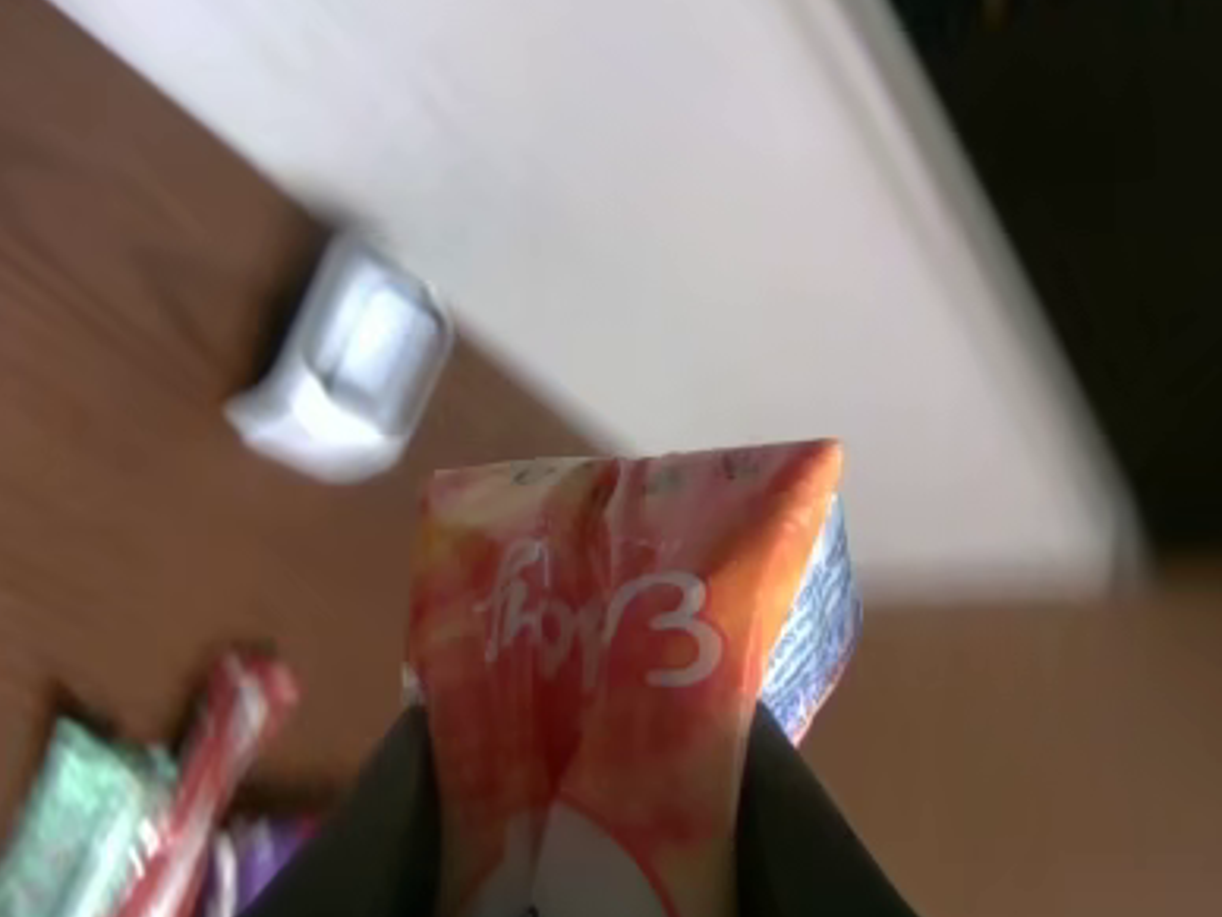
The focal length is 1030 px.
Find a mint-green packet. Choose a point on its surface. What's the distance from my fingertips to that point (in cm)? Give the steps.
Where the fingertips would meet: at (557, 760), depth ≈ 9.5 cm
Mint-green packet: at (39, 905), depth ≈ 48.3 cm
Ahead = object depth - fingertip depth = 48.3 - 9.5 = 38.8 cm
Right of the fingertips ≈ -25.1 cm
Down from the fingertips ≈ 20.8 cm
Straight-line distance = sqrt(ahead^2 + right^2 + down^2) = sqrt(38.8^2 + (-25.1)^2 + 20.8^2) = 50.7 cm
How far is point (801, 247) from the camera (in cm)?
63.4
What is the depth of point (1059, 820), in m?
0.935
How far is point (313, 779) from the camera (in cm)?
63.6
